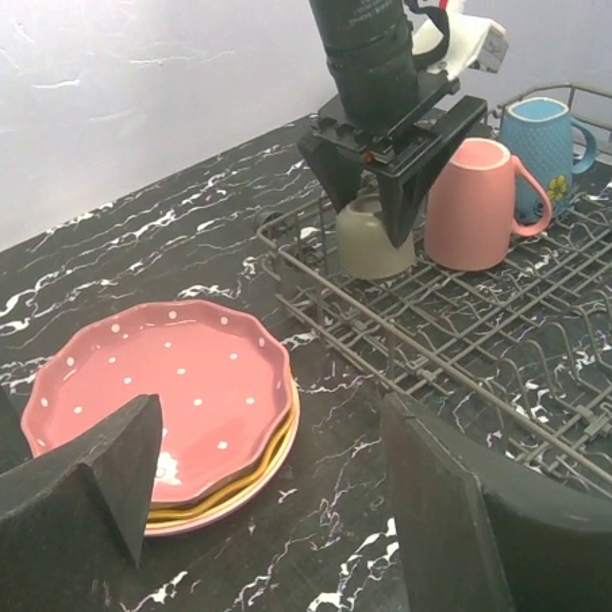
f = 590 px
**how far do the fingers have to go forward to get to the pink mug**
330 millimeters.

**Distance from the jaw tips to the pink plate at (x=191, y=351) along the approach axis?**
211 millimeters.

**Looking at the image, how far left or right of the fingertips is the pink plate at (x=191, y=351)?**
Left by 60 millimeters.

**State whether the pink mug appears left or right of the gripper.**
Right.

